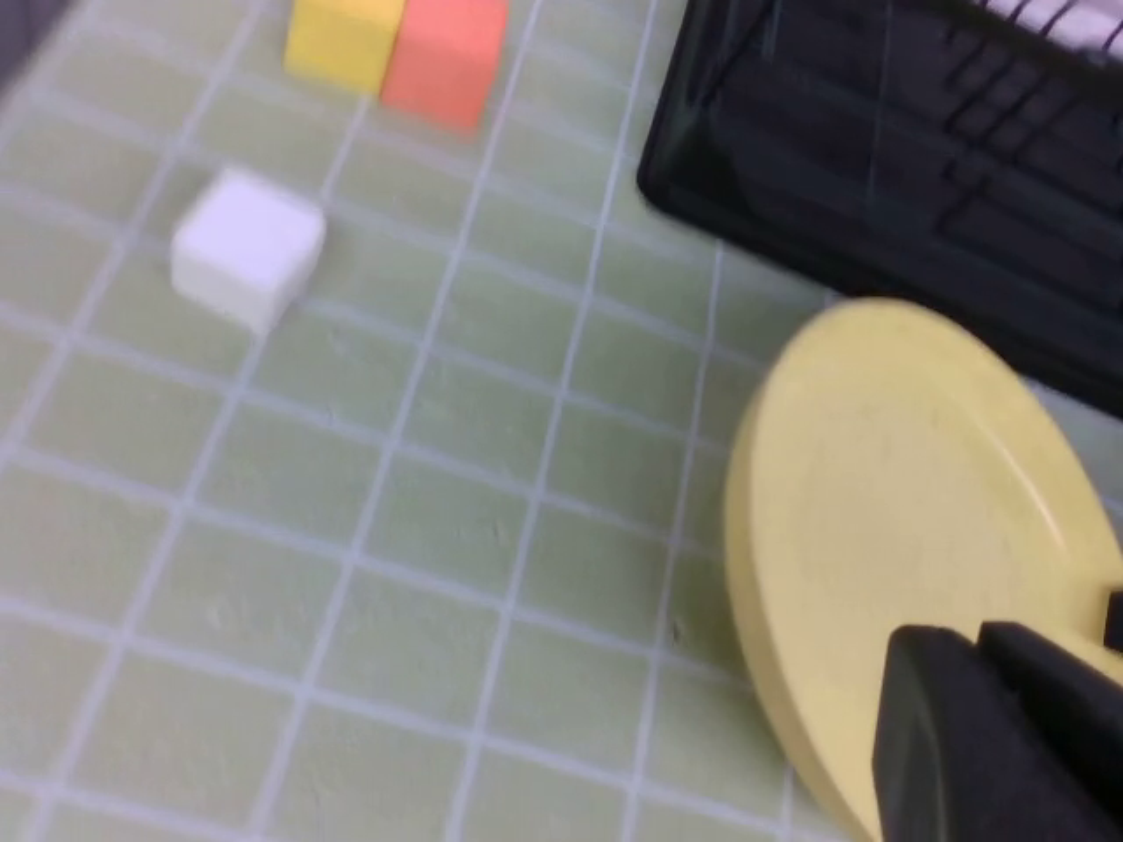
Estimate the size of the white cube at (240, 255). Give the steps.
Real size ≈ 4.4 cm
Edge pixels: (209, 309), (279, 188)
Size in pixels = sqrt((279 - 209)^2 + (309 - 188)^2) = 140 px
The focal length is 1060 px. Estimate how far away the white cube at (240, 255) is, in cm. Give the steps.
Depth = focal length * real size / size in pixels = 1060 * 4.4 / 140 = 33.3 cm
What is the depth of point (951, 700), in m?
0.093
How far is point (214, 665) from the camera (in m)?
0.284
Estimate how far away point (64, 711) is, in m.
0.268
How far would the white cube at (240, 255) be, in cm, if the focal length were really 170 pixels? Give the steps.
Depth = focal length * real size / size in pixels = 170 * 4.4 / 140 = 5.3 cm
